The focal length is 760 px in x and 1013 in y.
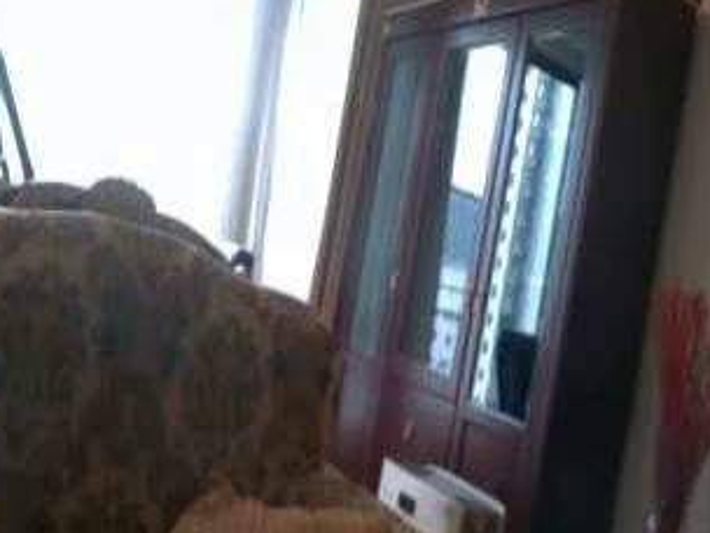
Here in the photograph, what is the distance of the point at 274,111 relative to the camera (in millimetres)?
3889

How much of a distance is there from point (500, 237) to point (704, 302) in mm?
779

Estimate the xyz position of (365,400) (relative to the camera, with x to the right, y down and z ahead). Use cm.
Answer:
(5.6, 46.9, 350.6)

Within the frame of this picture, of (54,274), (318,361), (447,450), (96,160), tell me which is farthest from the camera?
(96,160)

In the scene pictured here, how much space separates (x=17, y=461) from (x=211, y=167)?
263.8 centimetres

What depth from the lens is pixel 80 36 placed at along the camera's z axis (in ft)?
12.173

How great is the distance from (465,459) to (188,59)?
2.133 meters

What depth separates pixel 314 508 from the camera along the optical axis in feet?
5.242

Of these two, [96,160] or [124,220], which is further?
[96,160]

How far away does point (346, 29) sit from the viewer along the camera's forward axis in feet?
13.329

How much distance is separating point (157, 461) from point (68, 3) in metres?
2.591

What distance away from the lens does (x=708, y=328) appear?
2385mm

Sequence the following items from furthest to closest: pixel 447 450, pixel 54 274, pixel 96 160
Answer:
pixel 96 160 → pixel 447 450 → pixel 54 274

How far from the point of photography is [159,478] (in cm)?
157.2

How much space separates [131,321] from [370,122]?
2.519m

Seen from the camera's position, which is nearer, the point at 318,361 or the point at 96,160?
the point at 318,361

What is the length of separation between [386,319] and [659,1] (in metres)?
1.533

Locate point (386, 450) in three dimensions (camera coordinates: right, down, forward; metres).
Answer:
(0.143, 0.599, 3.267)

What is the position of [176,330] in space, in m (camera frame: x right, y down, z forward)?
(-0.367, 0.103, 1.616)

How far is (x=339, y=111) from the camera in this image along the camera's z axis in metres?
4.003

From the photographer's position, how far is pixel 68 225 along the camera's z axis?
5.036ft

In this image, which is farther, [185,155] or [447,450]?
[185,155]

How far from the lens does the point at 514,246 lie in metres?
2.813
